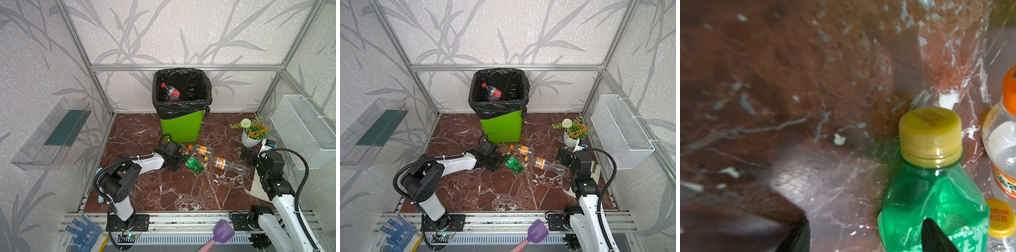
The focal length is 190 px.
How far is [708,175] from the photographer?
2.74 inches

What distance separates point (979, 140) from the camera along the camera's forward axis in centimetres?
16.0

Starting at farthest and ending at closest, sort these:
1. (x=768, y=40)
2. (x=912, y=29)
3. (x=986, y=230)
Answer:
(x=986, y=230)
(x=912, y=29)
(x=768, y=40)

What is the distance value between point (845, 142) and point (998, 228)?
0.545ft

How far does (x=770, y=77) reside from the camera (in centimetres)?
6.7

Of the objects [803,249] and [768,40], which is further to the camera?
[803,249]

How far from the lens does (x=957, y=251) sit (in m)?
0.067

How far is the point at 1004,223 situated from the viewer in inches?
6.09

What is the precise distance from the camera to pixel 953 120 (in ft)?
0.276

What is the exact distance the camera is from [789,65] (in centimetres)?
6.8

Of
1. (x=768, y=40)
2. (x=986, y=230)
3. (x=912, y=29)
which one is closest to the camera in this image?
(x=768, y=40)

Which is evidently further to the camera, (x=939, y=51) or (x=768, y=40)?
(x=939, y=51)

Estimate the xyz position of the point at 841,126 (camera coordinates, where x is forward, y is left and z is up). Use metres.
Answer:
(0.087, 0.002, 0.000)

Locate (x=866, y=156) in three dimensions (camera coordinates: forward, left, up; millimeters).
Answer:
(101, -10, -15)

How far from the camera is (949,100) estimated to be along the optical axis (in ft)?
0.386

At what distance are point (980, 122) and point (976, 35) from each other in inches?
2.81

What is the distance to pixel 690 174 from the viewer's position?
0.067 m

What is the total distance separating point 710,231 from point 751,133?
0.128ft

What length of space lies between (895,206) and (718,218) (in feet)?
0.263

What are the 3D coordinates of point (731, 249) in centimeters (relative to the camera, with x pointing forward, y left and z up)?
(8.4, 4.8, -4.8)

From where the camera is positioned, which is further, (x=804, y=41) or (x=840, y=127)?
(x=840, y=127)

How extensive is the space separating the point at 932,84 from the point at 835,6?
2.67 inches

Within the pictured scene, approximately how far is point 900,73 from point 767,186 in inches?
3.01
